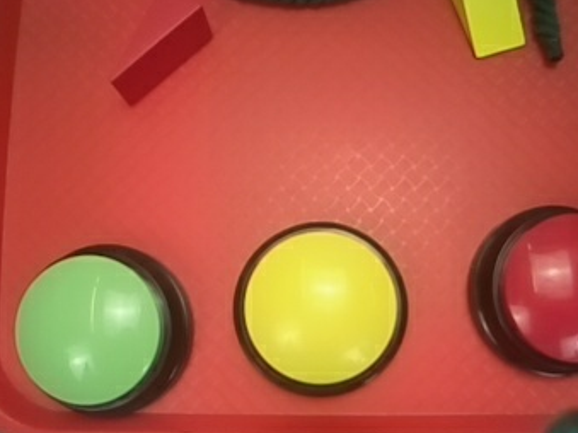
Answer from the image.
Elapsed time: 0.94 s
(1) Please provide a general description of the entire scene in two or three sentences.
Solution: Three domed push buttons with black rims, coloured green, yellow and red from left to right, are arranged across the lower part of a red tray. Above them are a red block towards the left and a yellow block towards the right. Parts of dark objects are also visible along the top edge of the image.
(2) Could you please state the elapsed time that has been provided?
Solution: The elapsed time is 0.94 s.
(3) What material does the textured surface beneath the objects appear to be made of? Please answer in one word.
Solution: Plastic
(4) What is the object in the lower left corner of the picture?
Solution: It is a green domed push button with a black base.
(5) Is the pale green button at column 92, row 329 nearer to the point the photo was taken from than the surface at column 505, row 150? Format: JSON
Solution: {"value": true}
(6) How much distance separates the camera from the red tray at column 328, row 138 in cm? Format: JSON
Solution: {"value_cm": 31.0}
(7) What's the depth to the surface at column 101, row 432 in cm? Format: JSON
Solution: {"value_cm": 27.7}
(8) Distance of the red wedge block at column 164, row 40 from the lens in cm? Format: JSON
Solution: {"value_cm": 30.0}
